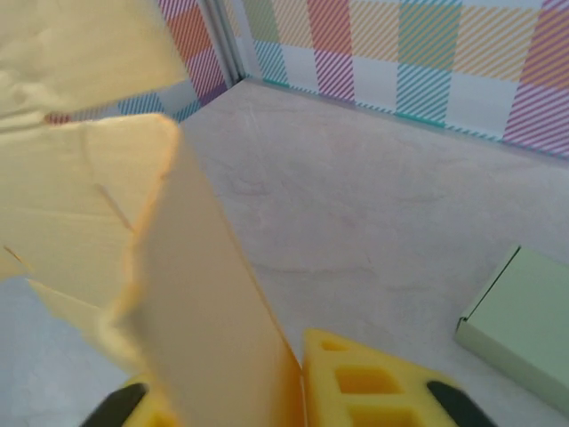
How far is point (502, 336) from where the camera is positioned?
286mm

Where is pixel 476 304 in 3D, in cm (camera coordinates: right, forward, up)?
(17.5, 30.8, -8.0)

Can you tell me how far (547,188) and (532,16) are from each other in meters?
0.200

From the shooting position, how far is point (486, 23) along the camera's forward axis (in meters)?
0.432

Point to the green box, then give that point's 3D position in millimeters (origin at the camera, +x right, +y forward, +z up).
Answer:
(524, 321), at (204, 290, -90)

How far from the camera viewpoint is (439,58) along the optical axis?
500mm

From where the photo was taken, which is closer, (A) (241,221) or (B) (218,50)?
(A) (241,221)

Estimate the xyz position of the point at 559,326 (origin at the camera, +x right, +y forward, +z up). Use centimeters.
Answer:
(22.7, 28.1, -9.0)

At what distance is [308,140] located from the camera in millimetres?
595

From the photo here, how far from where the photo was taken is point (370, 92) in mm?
625

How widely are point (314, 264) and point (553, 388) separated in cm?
24.3

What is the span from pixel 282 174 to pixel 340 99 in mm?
235

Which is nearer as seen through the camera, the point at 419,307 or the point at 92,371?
the point at 419,307

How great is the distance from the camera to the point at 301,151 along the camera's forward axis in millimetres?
580

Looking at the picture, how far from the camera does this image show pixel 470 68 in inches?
18.85

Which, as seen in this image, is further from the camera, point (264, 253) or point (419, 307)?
point (264, 253)

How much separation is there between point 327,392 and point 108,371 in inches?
16.16

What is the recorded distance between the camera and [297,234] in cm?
46.4
